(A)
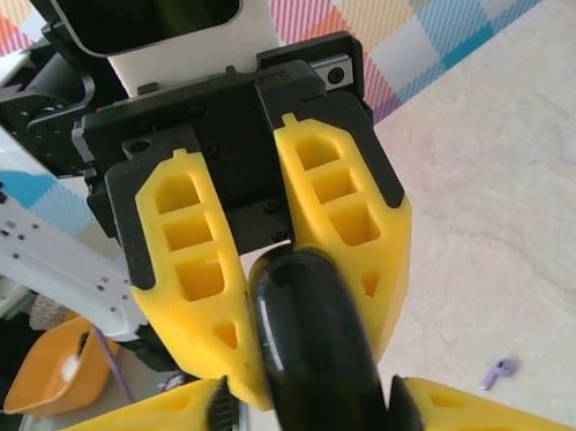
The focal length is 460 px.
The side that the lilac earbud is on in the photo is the right.
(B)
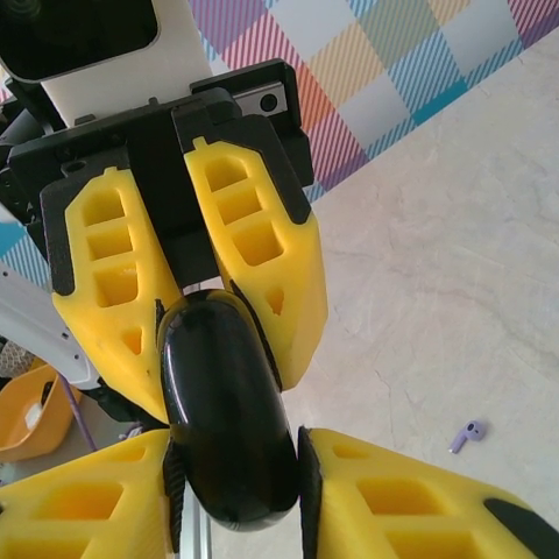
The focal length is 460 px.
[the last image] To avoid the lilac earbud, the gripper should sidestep left.
